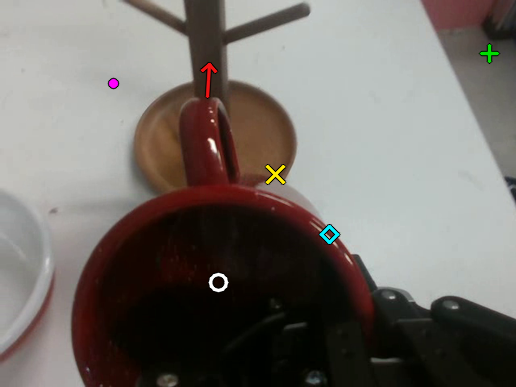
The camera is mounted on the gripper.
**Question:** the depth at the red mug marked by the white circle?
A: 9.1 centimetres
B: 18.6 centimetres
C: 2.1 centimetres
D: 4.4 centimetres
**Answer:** B

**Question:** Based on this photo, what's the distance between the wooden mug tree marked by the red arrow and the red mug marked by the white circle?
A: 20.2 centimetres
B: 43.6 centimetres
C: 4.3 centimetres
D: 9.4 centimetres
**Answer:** A

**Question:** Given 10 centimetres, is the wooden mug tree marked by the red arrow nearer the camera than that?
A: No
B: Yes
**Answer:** A

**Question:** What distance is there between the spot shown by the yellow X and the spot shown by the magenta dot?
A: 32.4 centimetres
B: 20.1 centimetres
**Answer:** B

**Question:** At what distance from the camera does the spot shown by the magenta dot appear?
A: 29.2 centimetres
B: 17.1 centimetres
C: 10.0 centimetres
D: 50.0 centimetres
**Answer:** D

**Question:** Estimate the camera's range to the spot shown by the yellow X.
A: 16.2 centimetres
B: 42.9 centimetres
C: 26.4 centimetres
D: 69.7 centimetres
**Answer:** B

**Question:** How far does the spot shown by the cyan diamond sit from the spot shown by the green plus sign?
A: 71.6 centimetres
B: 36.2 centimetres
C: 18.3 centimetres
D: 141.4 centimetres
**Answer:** D

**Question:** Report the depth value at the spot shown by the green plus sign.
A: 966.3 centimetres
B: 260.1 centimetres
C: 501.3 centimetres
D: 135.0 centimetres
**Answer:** D

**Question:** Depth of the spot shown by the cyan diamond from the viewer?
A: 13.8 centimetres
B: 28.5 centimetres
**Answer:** A

